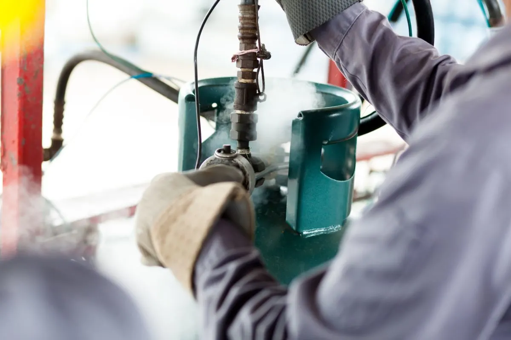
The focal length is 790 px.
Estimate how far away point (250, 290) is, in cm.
73.5
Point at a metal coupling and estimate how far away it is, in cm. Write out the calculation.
Location: (233, 161)
Endpoints: (214, 152), (255, 179)
Apparent size = sqrt((255 - 214)^2 + (179 - 152)^2) = 49 px
Physical size: about 6.0 cm
Depth = focal length * physical size / apparent size = 790 * 6.0 / 49 = 96.7 cm
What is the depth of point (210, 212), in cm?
75.8
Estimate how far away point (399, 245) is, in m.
0.669
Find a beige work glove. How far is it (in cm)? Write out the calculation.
Location: (189, 216)
Endpoints: (142, 253), (241, 174)
Apparent size = sqrt((241 - 142)^2 + (253 - 174)^2) = 127 px
Physical size: about 12.6 cm
Depth = focal length * physical size / apparent size = 790 * 12.6 / 127 = 78.4 cm
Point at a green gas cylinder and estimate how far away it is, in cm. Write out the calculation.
Location: (307, 181)
Endpoints: (224, 77), (337, 248)
Apparent size = sqrt((337 - 224)^2 + (248 - 77)^2) = 205 px
Physical size: about 27.1 cm
Depth = focal length * physical size / apparent size = 790 * 27.1 / 205 = 104.4 cm
